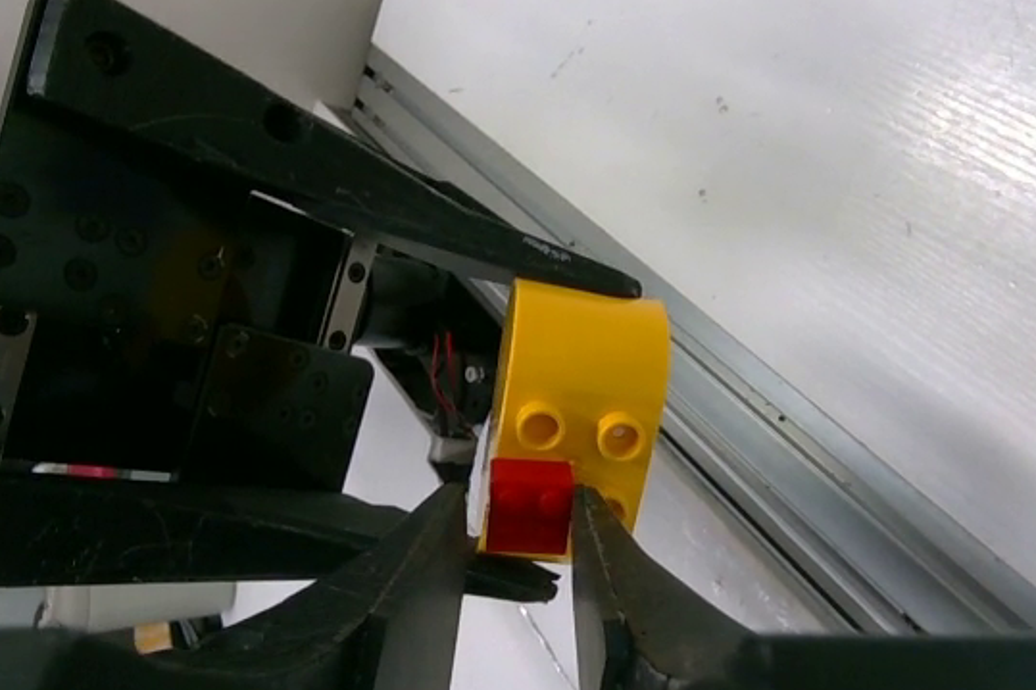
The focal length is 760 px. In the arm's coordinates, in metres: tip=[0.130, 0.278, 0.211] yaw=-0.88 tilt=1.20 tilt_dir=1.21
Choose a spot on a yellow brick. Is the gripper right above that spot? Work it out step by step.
Yellow brick: pixel (587, 381)
Where the gripper would land: (959, 485)
Offset right in the image: about 0.011 m (measured parallel to the ground, though from here the point appears left of the landing spot)
Offset up in the image: about 0.024 m
Image right, in the arm's axes = (cos(yaw), sin(yaw)) = (cos(-0.88), sin(-0.88)) = (0.637, -0.771)
Image up, in the arm's axes = (-sin(yaw), cos(yaw)) = (0.771, 0.637)
Move = offset right * image right + offset up * image up = 0.011 * (0.637, -0.771) + 0.024 * (0.771, 0.637) = (0.026, 0.007) m
New position = tip + move = (0.130, 0.278) + (0.026, 0.007) = (0.156, 0.285) m
Distance to move = sqrt(0.026^2 + 0.007^2) = 0.027 m
Lined up (within 0.02 m)? 0.027 >= 0.02, so no
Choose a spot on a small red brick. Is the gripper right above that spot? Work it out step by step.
Small red brick: pixel (529, 504)
Where the gripper would land: (959, 485)
Offset right in the image: about 0.006 m (measured parallel to the ground, though from here the point appears left of the landing spot)
Offset up in the image: about 0.000 m
Image right, in the arm's axes = (cos(yaw), sin(yaw)) = (cos(-0.88), sin(-0.88)) = (0.637, -0.771)
Image up, in the arm's axes = (-sin(yaw), cos(yaw)) = (0.771, 0.637)
Move = offset right * image right + offset up * image up = 0.006 * (0.637, -0.771) + 0.000 * (0.771, 0.637) = (0.004, -0.005) m
New position = tip + move = (0.130, 0.278) + (0.004, -0.005) = (0.134, 0.273) m
Distance to move = sqrt(0.004^2 + (-0.005)^2) = 0.006 m
Lined up (within 0.02 m)? 0.006 < 0.02, so yes
